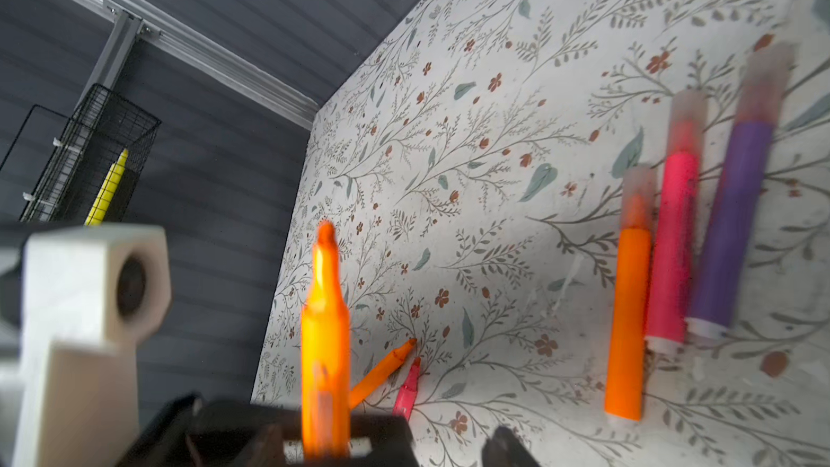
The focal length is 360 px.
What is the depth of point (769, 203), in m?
0.163
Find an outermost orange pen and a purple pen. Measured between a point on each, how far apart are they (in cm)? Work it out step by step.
Outermost orange pen: at (624, 382), depth: about 17.8 cm
Purple pen: at (762, 90), depth: about 17.1 cm
Gap across the image: about 14.7 cm
Depth gap = 17.8 - 17.1 = 0.7 cm
Total distance = sqrt(gap across the image^2 + depth gap^2) = sqrt(14.7^2 + 0.7^2) = 14.7 cm
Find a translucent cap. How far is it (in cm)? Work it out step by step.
Pixel: (638, 179)
Edge pixels: (636, 228), (640, 165)
Apparent span = sqrt((640 - 636)^2 + (228 - 165)^2) = 63 px
Physical span: about 3.5 cm
Depth = focal length * physical span / apparent span = 360 * 3.5 / 63 = 20.0 cm
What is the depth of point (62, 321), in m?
0.091
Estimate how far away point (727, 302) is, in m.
0.158
